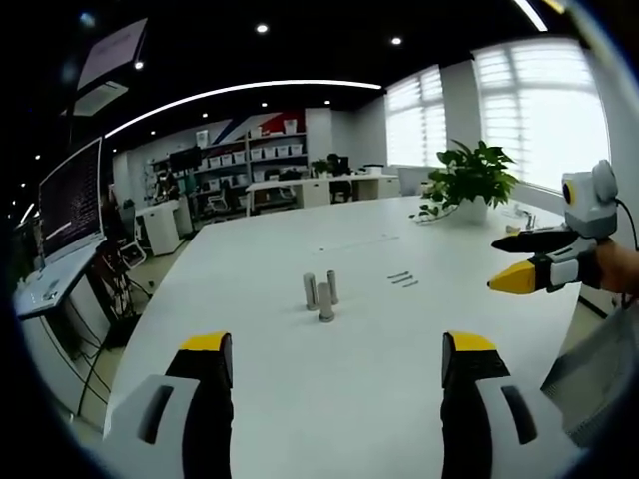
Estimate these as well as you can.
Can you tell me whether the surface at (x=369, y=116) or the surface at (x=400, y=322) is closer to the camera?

the surface at (x=400, y=322)

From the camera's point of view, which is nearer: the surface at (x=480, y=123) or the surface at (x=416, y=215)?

the surface at (x=416, y=215)

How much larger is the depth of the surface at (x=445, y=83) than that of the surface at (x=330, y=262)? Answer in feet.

approximately 5.1 feet

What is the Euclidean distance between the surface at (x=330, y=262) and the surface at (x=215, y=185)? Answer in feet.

approximately 17.0 feet

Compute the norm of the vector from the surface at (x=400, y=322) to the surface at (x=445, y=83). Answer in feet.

approximately 11.1 feet

